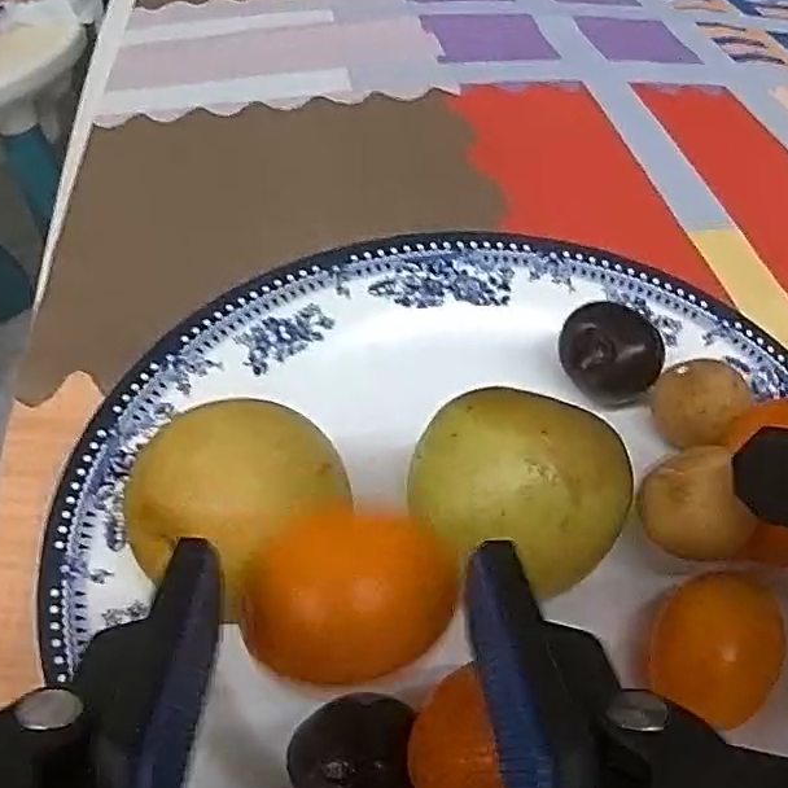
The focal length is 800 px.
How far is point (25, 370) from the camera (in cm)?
23.4
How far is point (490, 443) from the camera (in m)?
0.157
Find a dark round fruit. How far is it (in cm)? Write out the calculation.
Location: (608, 341)
Endpoints: (611, 302), (611, 402)
Apparent size = 402 − 302 = 100 px
Actual size ≈ 2.8 cm
Distance = focal length × actual size / apparent size = 800 × 2.8 / 100 = 22.4 cm
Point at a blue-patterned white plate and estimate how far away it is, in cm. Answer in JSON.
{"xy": [363, 336], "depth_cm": 23.6}
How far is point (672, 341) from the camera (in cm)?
22.8
